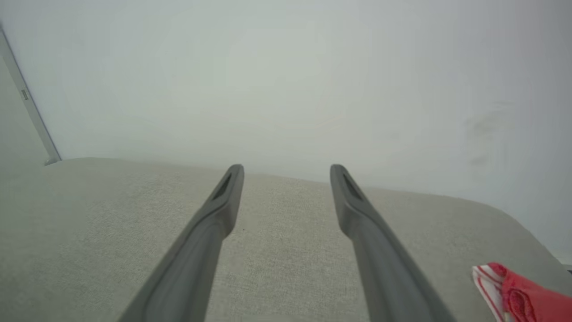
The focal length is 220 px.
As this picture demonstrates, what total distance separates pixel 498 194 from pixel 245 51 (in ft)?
2.46

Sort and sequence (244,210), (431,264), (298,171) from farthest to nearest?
(298,171) > (244,210) > (431,264)

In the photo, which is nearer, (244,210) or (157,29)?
(244,210)

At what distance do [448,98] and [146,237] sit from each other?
650 mm

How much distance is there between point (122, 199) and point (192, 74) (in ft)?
1.20

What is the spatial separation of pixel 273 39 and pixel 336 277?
0.50m

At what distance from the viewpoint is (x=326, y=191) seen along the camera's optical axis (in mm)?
436

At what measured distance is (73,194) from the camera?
1.349 ft

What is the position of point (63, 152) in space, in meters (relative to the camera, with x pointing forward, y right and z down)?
(0.855, -0.904, -0.026)

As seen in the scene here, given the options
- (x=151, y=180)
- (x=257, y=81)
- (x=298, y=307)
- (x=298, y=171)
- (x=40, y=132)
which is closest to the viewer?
(x=298, y=307)

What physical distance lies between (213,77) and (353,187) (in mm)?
584

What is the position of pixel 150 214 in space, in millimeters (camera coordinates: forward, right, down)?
(357, -223, 91)

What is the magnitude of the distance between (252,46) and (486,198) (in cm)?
72.3

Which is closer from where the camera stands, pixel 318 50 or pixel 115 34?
pixel 318 50

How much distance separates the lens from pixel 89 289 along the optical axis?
0.795 ft

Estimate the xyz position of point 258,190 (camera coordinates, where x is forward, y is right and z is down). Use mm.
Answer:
(430, -51, 62)

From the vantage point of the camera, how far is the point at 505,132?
0.49m

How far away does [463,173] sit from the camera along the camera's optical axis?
1.795 ft

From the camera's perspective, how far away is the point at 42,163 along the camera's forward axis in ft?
2.69

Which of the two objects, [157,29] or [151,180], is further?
[157,29]

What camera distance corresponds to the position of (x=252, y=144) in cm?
63.8

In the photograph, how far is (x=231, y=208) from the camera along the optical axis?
0.275 ft

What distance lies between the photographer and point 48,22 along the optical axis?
618mm
